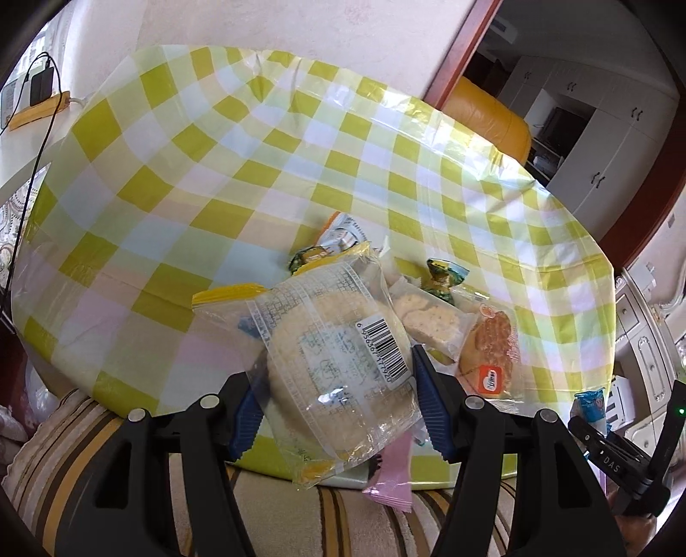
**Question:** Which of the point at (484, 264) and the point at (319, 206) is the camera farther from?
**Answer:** The point at (484, 264)

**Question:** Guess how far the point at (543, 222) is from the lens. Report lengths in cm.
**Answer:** 47.9 cm

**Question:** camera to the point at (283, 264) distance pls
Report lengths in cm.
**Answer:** 24.9 cm

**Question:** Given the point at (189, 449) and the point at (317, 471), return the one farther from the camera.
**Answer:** The point at (317, 471)

